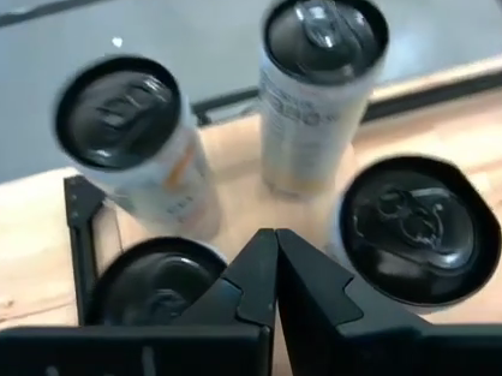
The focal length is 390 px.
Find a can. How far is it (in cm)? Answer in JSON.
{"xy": [326, 27], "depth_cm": 16.6}
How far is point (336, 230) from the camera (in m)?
0.136
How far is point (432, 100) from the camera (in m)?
0.479
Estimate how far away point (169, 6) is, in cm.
170.6
